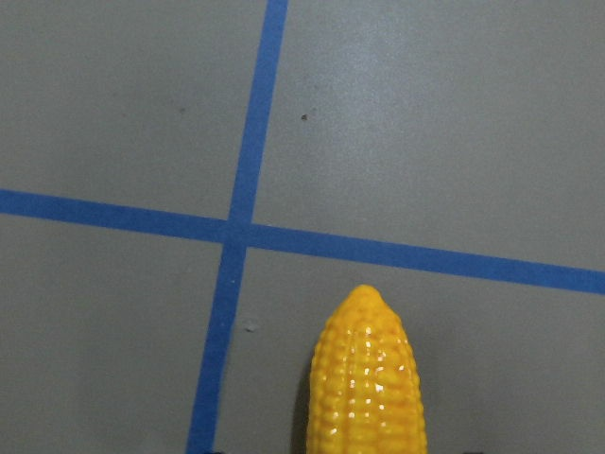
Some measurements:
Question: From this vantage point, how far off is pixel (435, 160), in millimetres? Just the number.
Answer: 195

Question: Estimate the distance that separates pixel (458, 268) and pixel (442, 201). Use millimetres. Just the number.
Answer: 29

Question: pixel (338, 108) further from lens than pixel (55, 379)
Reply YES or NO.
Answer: YES

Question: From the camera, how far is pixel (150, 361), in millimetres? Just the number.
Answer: 169

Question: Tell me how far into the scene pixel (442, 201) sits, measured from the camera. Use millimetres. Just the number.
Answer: 191

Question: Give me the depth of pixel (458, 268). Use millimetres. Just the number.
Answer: 185

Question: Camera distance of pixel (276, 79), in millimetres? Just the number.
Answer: 199

